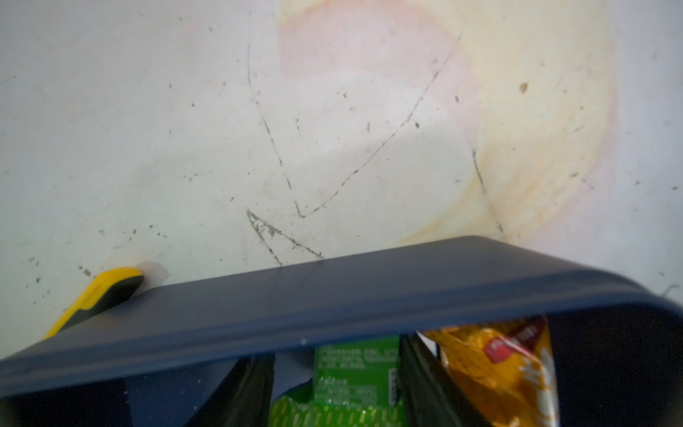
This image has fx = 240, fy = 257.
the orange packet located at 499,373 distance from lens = 0.081 m
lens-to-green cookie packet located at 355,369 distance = 0.084 m
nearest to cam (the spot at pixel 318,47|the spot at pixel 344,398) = the spot at pixel 344,398
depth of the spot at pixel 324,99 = 0.107 m
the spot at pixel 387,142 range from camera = 0.107 m
